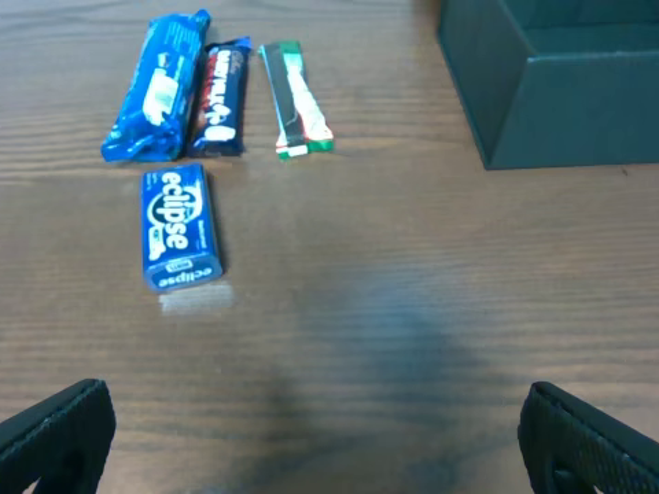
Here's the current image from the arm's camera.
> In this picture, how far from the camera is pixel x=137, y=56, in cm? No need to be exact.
40 centimeters
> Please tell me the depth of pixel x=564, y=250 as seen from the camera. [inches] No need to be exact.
10 inches
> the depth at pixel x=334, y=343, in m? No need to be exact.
0.22 meters
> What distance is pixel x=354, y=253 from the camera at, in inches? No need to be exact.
10 inches
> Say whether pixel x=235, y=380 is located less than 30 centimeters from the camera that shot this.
yes
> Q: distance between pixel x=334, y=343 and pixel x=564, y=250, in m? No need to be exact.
0.14 meters
